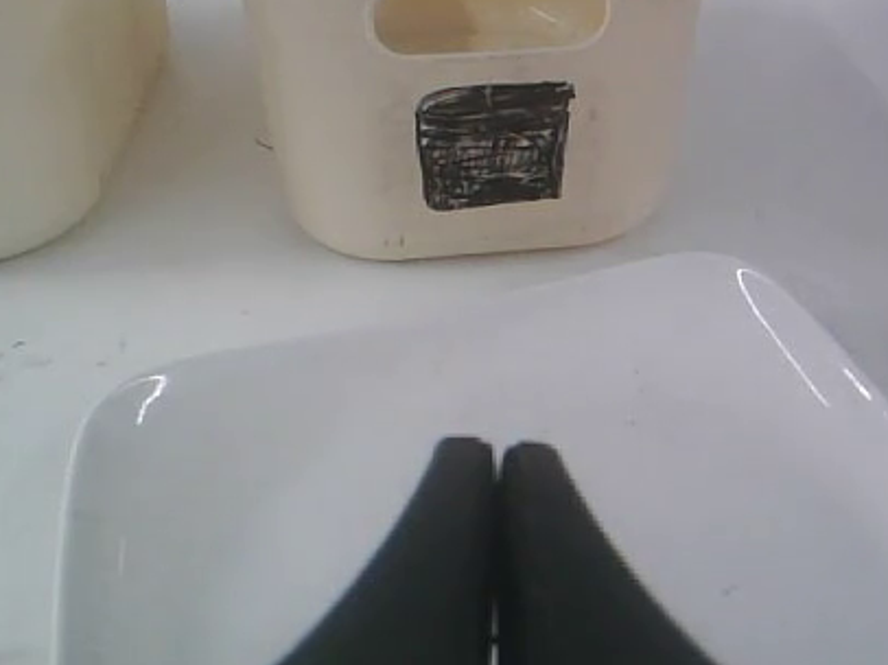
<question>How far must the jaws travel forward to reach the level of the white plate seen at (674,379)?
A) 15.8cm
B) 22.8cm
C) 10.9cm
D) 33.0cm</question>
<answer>B) 22.8cm</answer>
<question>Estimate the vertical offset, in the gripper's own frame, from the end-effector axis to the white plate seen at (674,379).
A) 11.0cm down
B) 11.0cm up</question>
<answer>A) 11.0cm down</answer>
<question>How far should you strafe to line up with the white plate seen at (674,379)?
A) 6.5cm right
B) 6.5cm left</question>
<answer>A) 6.5cm right</answer>
